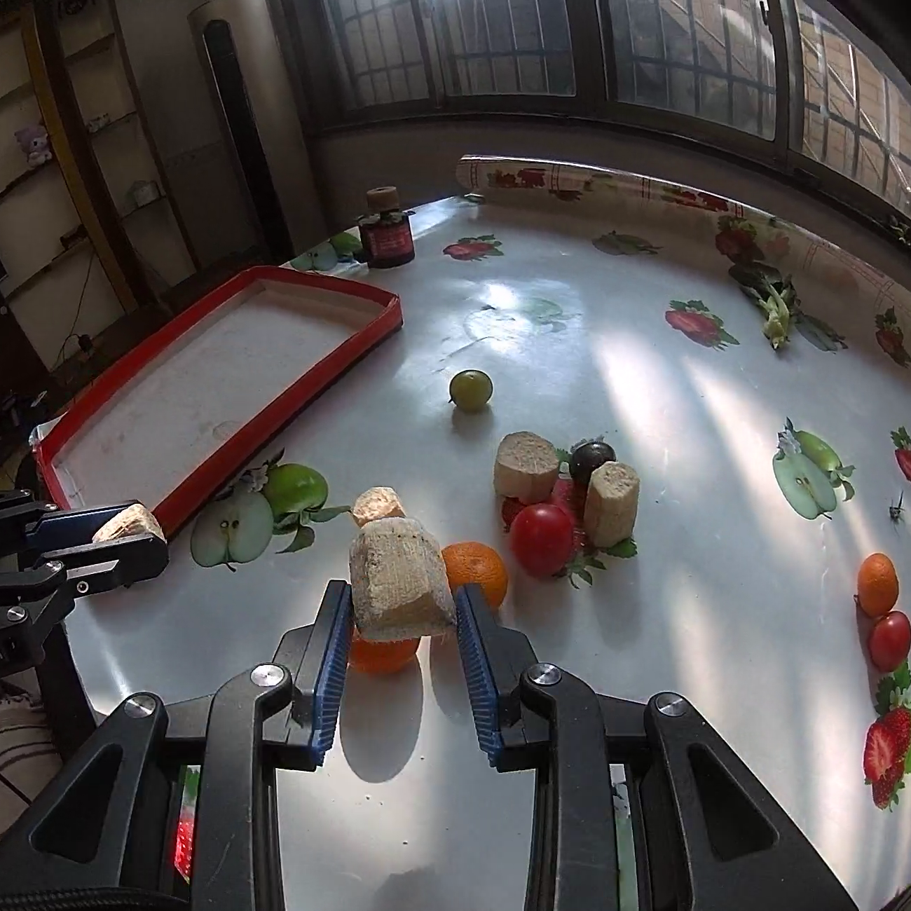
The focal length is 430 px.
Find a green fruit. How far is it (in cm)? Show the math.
Pixel: (469, 390)
Opposite edges: (449, 391), (492, 391)
Size in the image = 492 - 449 = 43 px
Physical size: about 2.7 cm
Distance = focal length * physical size / size in the image = 430 * 2.7 / 43 = 27.0 cm
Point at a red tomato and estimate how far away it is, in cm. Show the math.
Pixel: (539, 530)
Opposite edges: (541, 503), (541, 576)
Size in the image = 576 - 503 = 73 px
Physical size: about 3.3 cm
Distance = focal length * physical size / size in the image = 430 * 3.3 / 73 = 19.4 cm
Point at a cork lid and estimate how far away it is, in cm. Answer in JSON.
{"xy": [384, 197], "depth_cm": 38.7}
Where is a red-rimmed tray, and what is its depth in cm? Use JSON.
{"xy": [178, 415], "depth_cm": 31.9}
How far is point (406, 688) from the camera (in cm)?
17.4
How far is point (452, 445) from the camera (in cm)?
25.9
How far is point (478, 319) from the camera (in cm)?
34.5
